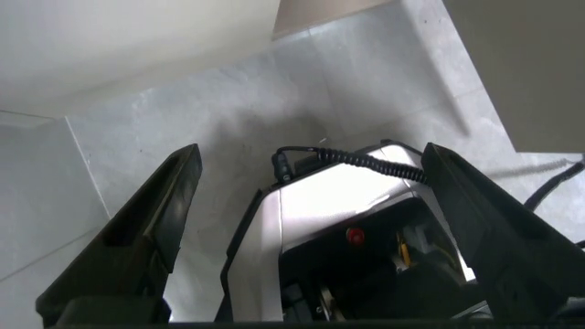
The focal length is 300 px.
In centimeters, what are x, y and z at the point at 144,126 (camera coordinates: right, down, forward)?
(-30.9, -8.6, 61.9)

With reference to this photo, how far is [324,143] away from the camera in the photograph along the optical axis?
2.290 feet

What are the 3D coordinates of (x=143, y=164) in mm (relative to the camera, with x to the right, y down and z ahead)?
(-317, -6, 626)

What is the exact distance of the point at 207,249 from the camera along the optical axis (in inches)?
26.78

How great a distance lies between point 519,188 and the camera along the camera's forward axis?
2.743ft

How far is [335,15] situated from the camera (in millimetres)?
562

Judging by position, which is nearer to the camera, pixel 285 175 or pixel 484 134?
pixel 285 175

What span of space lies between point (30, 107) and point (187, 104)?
0.892 ft

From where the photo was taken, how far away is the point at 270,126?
0.670m

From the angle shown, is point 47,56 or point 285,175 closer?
point 47,56

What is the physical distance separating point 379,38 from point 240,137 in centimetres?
39.5

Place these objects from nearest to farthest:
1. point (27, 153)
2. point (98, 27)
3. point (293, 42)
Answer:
point (98, 27) → point (27, 153) → point (293, 42)

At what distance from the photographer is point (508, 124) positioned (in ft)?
2.080

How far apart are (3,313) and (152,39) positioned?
0.367 metres

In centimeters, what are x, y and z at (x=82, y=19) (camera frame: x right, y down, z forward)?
(-18.2, -12.8, 25.4)

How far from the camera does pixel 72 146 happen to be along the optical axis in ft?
1.932

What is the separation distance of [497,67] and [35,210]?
2.734 feet

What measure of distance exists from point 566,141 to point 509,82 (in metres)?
0.143

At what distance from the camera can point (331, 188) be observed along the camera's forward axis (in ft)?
1.505

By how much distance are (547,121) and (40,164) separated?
890 mm

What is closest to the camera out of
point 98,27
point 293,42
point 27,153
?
point 98,27

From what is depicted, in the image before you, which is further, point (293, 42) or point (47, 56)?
point (293, 42)

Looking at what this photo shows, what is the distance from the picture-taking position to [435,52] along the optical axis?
0.723 metres
